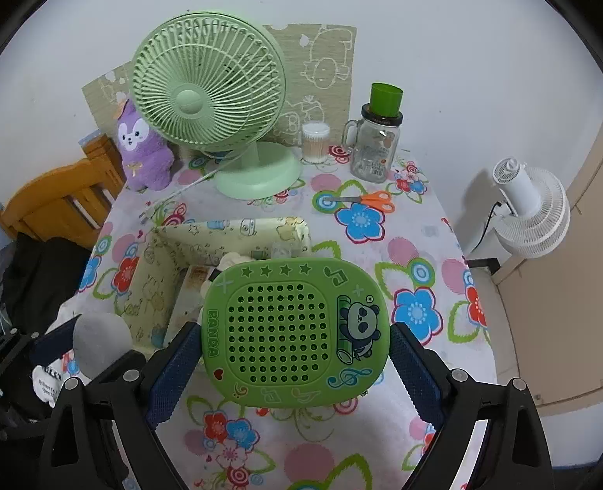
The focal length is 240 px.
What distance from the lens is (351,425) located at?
21.3cm

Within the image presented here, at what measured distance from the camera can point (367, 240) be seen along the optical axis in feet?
1.19

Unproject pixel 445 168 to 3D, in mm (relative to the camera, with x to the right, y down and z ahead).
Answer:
(417, -227, 581)

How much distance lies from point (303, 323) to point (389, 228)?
0.31m

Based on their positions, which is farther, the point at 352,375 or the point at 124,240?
the point at 124,240

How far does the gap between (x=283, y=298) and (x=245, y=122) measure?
0.24 meters

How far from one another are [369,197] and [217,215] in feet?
0.90

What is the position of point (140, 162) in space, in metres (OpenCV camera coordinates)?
(-0.327, -0.175, 0.388)

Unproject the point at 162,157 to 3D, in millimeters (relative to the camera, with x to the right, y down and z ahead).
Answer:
(-282, -184, 408)

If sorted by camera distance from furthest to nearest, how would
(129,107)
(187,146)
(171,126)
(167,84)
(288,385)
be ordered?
1. (129,107)
2. (187,146)
3. (171,126)
4. (167,84)
5. (288,385)

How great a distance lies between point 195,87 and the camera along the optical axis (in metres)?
0.21

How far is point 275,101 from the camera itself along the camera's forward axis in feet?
0.82

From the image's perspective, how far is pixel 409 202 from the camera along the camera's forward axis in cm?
41.3

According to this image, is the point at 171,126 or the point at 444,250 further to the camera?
the point at 444,250

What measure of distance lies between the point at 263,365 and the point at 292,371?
0.01 m

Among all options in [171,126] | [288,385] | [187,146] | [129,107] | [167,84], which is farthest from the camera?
[129,107]

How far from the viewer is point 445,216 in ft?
1.29

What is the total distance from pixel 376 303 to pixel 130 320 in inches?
9.44

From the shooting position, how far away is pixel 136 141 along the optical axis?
362mm

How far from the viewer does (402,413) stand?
0.22 metres

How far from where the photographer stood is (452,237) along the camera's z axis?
36.6cm

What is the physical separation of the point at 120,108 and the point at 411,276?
64.2cm

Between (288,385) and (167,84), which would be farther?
(167,84)
